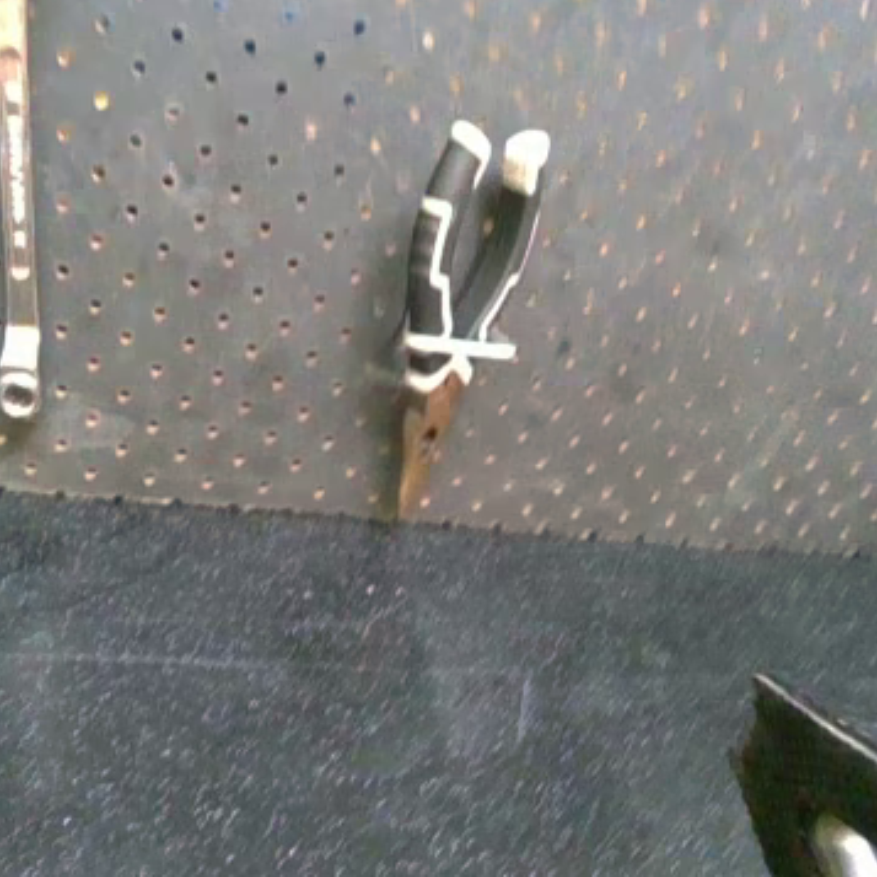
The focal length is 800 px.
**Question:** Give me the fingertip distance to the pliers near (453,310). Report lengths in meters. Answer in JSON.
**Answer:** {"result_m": 0.254}

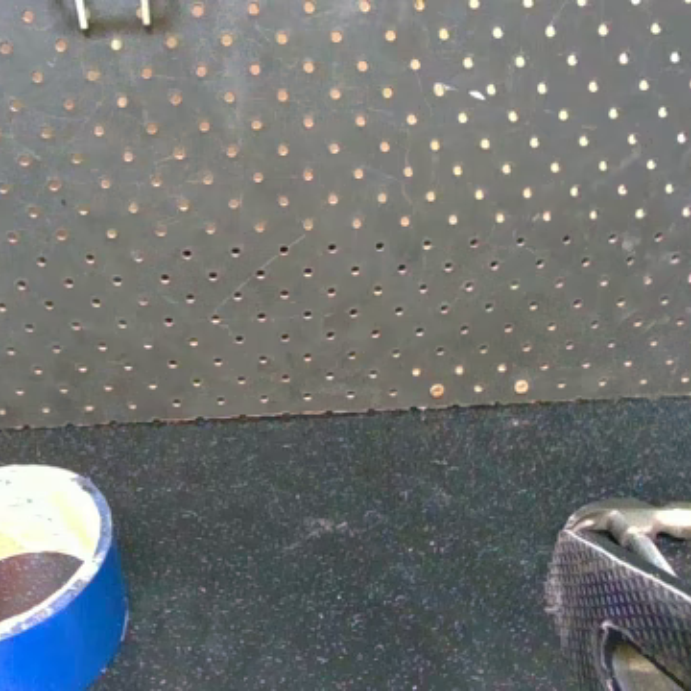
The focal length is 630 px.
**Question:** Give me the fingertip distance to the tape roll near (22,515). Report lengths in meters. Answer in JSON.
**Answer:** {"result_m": 0.219}

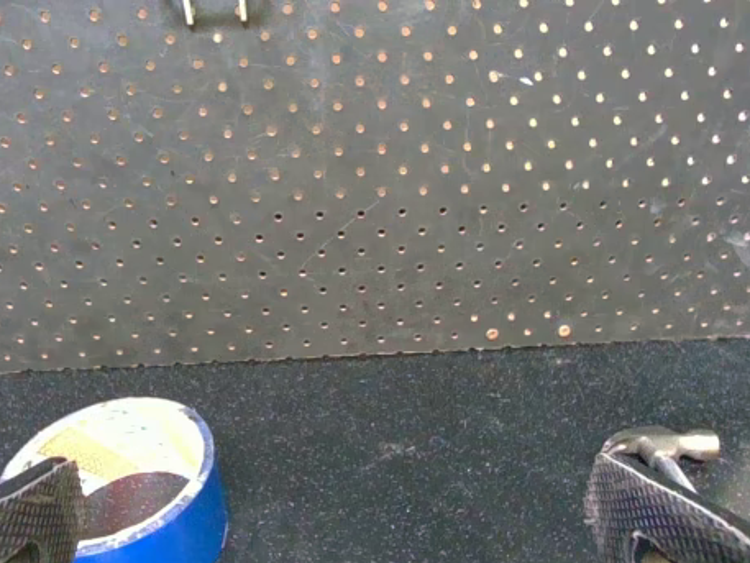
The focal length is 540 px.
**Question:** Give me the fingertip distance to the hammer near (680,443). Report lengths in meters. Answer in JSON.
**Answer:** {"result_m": 0.266}

